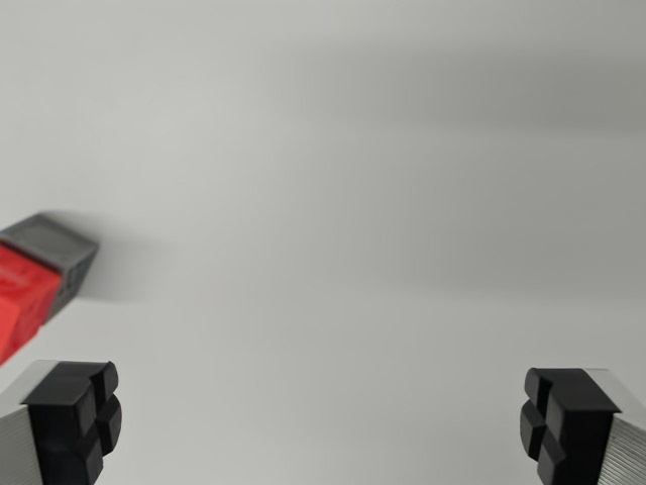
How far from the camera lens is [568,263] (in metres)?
0.415

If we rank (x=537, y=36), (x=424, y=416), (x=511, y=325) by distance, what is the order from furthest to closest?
(x=424, y=416) > (x=511, y=325) > (x=537, y=36)

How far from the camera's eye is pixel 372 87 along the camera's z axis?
14.82 inches

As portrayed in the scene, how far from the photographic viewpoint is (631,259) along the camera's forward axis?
413 mm

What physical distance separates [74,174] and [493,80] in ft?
1.066

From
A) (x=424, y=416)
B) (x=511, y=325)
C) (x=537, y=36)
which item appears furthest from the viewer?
(x=424, y=416)

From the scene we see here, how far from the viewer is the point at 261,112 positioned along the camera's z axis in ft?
1.258

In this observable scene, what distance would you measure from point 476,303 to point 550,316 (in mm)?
63

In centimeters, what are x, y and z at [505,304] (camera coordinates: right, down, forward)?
(14.5, 5.0, 42.7)

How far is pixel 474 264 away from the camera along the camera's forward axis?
0.417 metres

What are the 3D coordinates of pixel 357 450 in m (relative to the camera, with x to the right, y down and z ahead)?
(0.025, 0.190, 0.474)

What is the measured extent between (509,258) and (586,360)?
0.389 feet

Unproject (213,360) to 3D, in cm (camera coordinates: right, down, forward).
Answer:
(-10.3, 10.1, 44.7)

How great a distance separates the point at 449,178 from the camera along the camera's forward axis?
39.6 centimetres

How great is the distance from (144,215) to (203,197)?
50mm

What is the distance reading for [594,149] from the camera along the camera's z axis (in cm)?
38.7

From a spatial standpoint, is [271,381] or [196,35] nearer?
[196,35]

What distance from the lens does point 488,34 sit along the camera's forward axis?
1.195 ft

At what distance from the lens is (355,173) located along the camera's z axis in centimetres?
39.6

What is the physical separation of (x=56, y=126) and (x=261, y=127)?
156 millimetres

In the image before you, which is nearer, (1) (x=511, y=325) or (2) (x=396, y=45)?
(2) (x=396, y=45)

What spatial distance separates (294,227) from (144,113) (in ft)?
0.462

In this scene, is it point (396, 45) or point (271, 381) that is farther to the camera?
point (271, 381)
